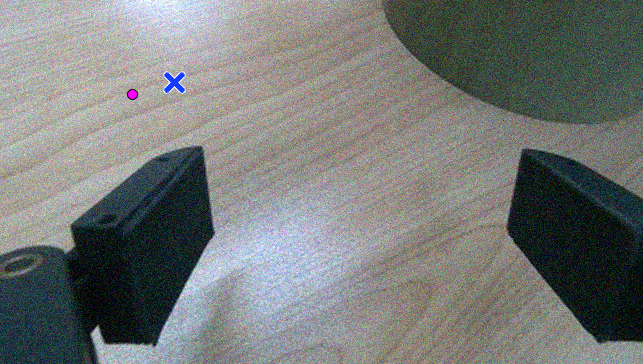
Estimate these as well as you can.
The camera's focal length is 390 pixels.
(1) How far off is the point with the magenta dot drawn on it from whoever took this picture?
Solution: ~16.3 centimetres
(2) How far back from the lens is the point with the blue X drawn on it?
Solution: ~16.9 centimetres
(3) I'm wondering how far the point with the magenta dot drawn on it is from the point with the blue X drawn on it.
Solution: ~1.8 centimetres
